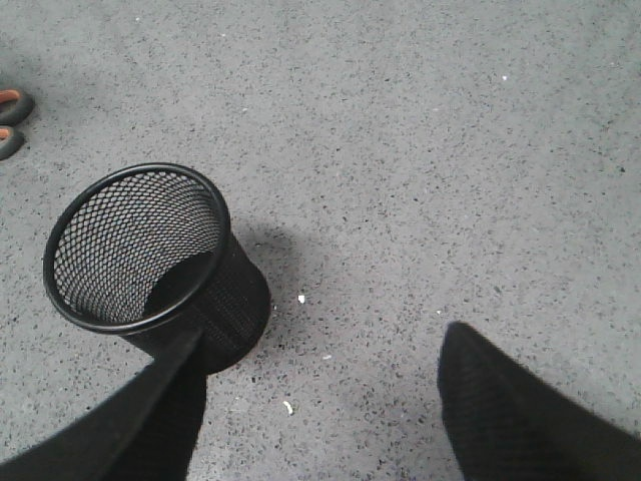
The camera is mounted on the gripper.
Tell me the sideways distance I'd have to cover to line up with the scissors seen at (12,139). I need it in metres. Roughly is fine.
left: 0.25 m
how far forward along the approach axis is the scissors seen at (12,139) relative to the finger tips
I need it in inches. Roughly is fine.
12 in
